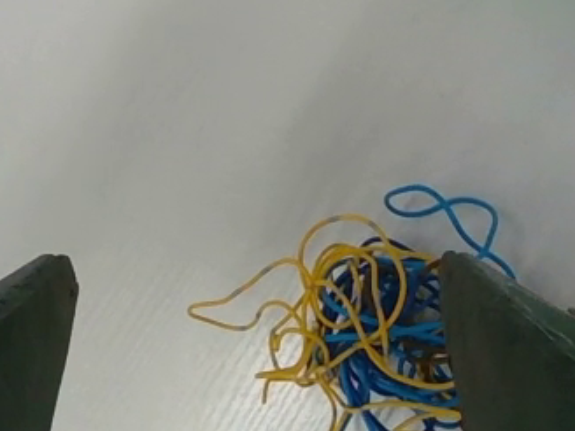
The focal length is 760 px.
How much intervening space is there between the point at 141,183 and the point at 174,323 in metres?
0.061

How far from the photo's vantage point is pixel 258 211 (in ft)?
0.981

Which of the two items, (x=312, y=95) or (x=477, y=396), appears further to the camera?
(x=312, y=95)

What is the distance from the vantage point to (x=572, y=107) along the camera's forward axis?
0.264 m

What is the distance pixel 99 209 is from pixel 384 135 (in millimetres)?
127

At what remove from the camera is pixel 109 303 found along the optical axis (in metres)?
0.316

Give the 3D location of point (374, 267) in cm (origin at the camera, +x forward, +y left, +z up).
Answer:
(23.2, -2.6, -1.5)

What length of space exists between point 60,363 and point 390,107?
0.593ft

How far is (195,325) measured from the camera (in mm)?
301

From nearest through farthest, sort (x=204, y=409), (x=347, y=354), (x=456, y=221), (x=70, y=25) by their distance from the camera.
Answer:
(x=347, y=354) → (x=456, y=221) → (x=204, y=409) → (x=70, y=25)

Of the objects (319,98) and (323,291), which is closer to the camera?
(323,291)

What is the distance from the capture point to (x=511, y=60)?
27.4 cm

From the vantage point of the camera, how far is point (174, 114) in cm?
31.9

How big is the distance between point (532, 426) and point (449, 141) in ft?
0.611

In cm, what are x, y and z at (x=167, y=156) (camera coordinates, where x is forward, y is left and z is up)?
(31.7, 5.1, 2.5)

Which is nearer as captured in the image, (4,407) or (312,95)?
(4,407)

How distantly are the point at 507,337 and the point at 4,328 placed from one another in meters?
0.073

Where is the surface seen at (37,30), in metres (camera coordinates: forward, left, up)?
(0.352, 0.119, 0.088)

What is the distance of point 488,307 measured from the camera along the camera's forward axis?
0.120 metres

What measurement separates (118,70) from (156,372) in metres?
0.132

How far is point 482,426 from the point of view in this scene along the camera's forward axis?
124 millimetres

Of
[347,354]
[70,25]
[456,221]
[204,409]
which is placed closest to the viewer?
[347,354]

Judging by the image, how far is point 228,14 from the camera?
318 millimetres
